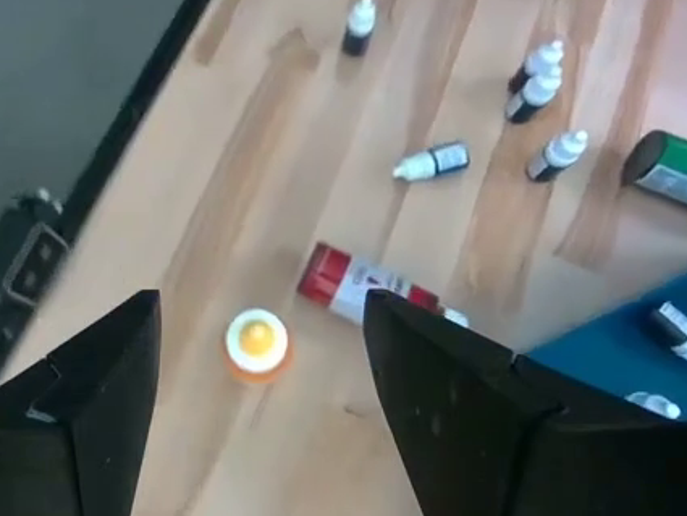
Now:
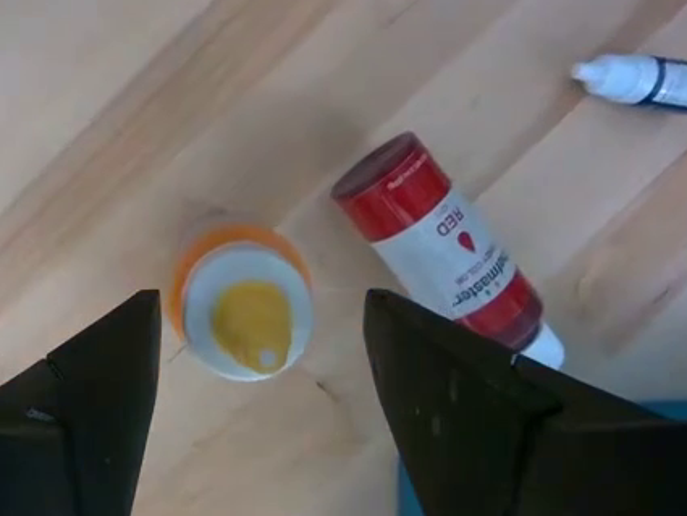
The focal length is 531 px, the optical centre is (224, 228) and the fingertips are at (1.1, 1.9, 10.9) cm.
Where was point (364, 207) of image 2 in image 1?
[312, 289]
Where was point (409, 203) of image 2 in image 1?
[332, 275]
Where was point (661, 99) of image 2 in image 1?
[443, 167]
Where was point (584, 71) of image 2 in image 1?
[397, 172]
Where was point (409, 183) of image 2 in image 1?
[327, 266]
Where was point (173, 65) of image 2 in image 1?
[184, 257]
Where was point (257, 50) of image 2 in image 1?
[225, 232]
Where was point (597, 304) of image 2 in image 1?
[487, 286]
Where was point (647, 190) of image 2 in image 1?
[474, 213]
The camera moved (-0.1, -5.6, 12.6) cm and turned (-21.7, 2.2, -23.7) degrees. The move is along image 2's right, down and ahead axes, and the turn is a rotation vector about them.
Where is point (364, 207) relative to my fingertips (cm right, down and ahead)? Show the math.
Match in image 1: (312, 289)
Lens distortion: small
Corrected for the turn = (312, 289) rotated by (21.7, -2.2, 23.7) degrees = (302, 117)
Disparity in y = 117 - 207 = -90 px
Pixels from centre = 117 - 228 = -111 px
Depth = (focal length * move down - pixels from centre * move ahead) / disparity = (531 * (-5.6) - (-111) * 12.6) / (-90) = (-2973.6 - (-1398.6)) / (-90) = -1575 / (-90) = 17.5 cm
Right of the camera = (x - centre x) * depth / focal length = (364 - 224) * 17.5 / 531 = 4.6 cm
Down from the camera = (y - centre y) * depth / focal length = (207 - 228) * 17.5 / 531 = -0.7 cm
Offset = (right, down, depth) - fingertips = (4.6, -0.7, 17.5) - (1.1, 1.9, 10.9) = (3.5, -2.6, 6.6) cm
Between the fingers? no
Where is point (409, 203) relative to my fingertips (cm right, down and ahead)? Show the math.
Match in image 1: (332, 275)
Lens distortion: small
Corrected for the turn = (332, 275) rotated by (21.7, -2.2, 23.7) degrees = (327, 113)
Disparity in y = 113 - 203 = -90 px
Pixels from centre = 113 - 228 = -115 px
Depth = (focal length * move down - pixels from centre * move ahead) / disparity = (531 * (-5.6) - (-115) * 12.6) / (-90) = (-2973.6 - (-1449)) / (-90) = -1524.6 / (-90) = 16.9 cm
Right of the camera = (x - centre x) * depth / focal length = (409 - 224) * 16.9 / 531 = 5.9 cm
Down from the camera = (y - centre y) * depth / focal length = (203 - 228) * 16.9 / 531 = -0.8 cm
Offset = (right, down, depth) - fingertips = (5.9, -0.8, 16.9) - (1.1, 1.9, 10.9) = (4.8, -2.7, 6.0) cm
Between the fingers? no
